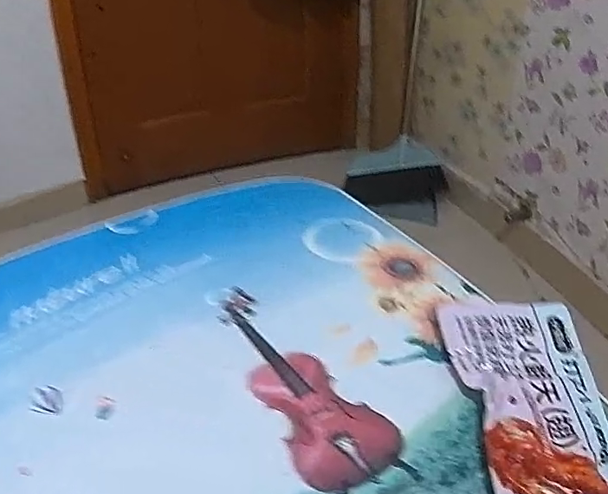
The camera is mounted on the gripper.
What is the true 3D distance from the spot at (20, 77) to the spot at (255, 61)? In cm, please. Answer in a sentence. -> Measured point to point, the spot at (20, 77) and the spot at (255, 61) are 68.8cm apart.
How far off is the spot at (494, 320) from whoever took this picture? In cm, please. Answer in a sentence. -> The depth of the spot at (494, 320) is 24.8cm.
What distance separates the spot at (572, 119) from the camera? In cm, please. Answer in a sentence. -> The depth of the spot at (572, 119) is 112.2cm.
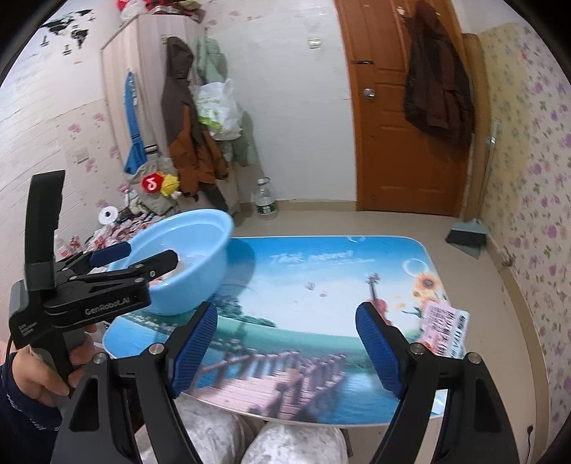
What is the true 3D distance from the spot at (344, 173) to the dustpan at (467, 236)? In cm, please. Answer in a sentence. -> Measured point to point, the spot at (344, 173) and the dustpan at (467, 236) are 101.6cm apart.
How far off is the dustpan at (467, 236) from whoever took this picture? In cm, please. Answer in a sentence. -> The depth of the dustpan at (467, 236) is 105.8cm.
What distance separates the spot at (297, 151) from the camera? In cm, please. Answer in a sentence. -> The depth of the spot at (297, 151) is 154.4cm.
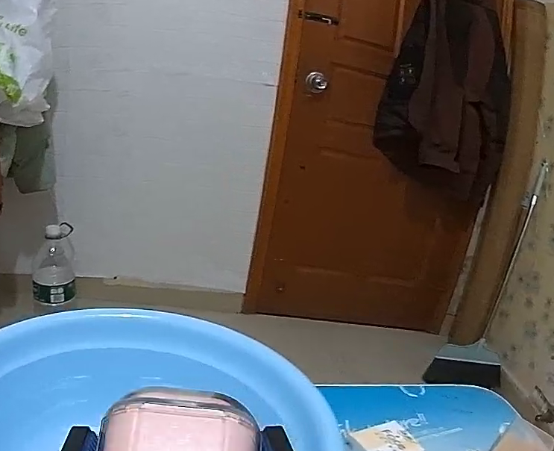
What is the true 3D distance from the spot at (25, 379) to the spot at (429, 186)? In cm, please. Answer in a sentence. -> Measured point to point, the spot at (25, 379) and the spot at (429, 186) are 165.6cm apart.
How far off is the small yellow-white box at (386, 448) from whoever took this picture? In cm, please. Answer in a sentence. -> The depth of the small yellow-white box at (386, 448) is 35.5cm.
What distance separates the spot at (403, 298) from the camera? In cm, please. Answer in a sentence. -> The depth of the spot at (403, 298) is 188.0cm.
